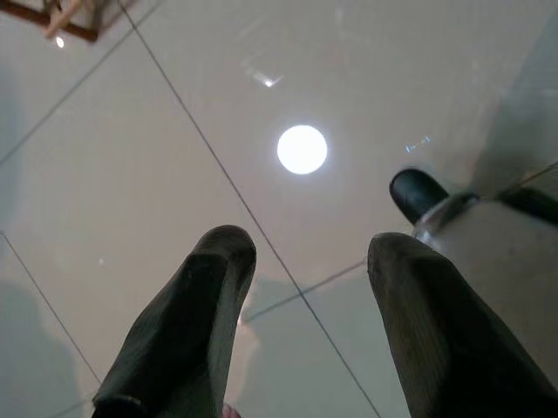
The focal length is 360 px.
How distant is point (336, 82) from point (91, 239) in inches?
25.43

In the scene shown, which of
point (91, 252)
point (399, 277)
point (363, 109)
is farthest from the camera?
point (91, 252)

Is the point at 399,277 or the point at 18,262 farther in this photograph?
the point at 18,262

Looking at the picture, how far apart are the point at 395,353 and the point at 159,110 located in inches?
27.59

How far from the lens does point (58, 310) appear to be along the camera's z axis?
2.956 ft

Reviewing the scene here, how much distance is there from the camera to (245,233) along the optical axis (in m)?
0.103

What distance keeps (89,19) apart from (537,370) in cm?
85.4

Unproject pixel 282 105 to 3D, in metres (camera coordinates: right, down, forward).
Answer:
(-0.001, -0.181, 0.623)

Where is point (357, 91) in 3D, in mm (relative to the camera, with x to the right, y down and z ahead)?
(125, -194, 588)

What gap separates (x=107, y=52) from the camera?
692 millimetres

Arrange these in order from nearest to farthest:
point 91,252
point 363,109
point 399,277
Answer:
point 399,277 < point 363,109 < point 91,252

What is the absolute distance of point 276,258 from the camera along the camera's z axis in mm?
678

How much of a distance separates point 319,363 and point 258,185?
37.4 centimetres

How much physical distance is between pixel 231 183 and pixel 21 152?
0.564 meters

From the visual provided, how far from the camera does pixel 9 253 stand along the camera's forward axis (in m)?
0.925

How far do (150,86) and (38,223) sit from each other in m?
0.478

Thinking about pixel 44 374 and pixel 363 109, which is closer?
pixel 363 109

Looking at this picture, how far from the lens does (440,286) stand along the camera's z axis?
2.65 inches

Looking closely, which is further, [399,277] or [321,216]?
[321,216]

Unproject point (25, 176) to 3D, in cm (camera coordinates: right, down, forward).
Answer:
(-62.4, -7.8, 85.0)

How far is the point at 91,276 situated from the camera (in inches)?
32.95

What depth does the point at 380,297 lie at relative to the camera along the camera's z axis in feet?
0.310

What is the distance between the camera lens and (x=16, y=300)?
955 millimetres
